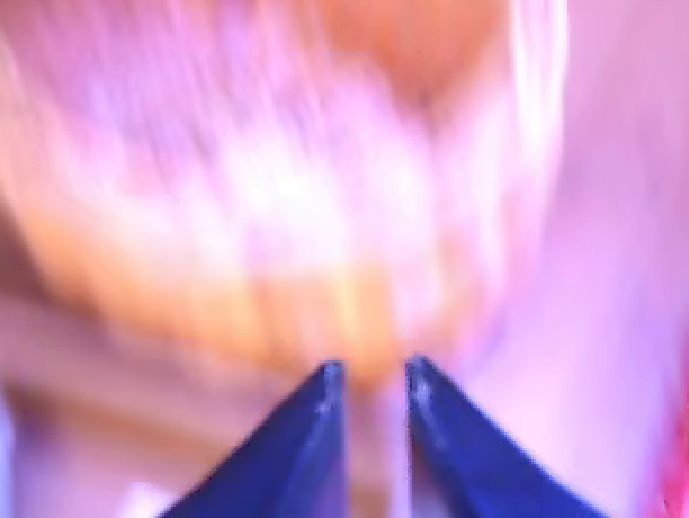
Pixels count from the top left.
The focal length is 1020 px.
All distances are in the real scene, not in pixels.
* **the point at (600,471) to the point at (30,215) dist:** 8.1 inches.
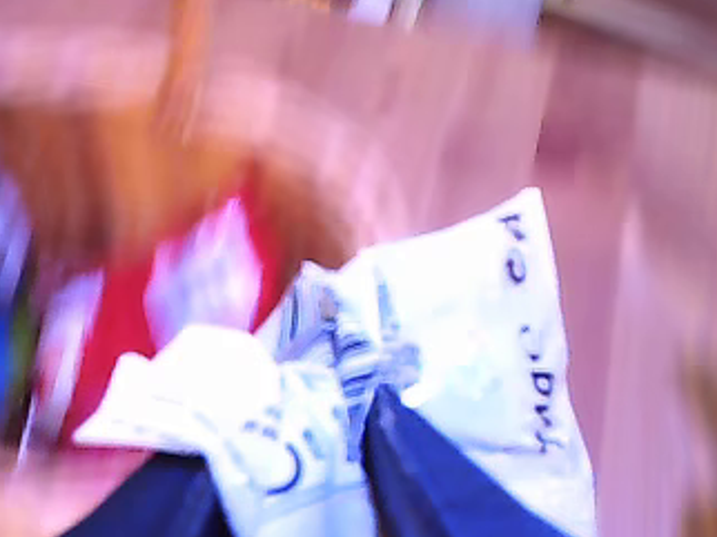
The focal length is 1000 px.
* **the point at (671,426) to the point at (18,90) dist:** 11.4 inches.
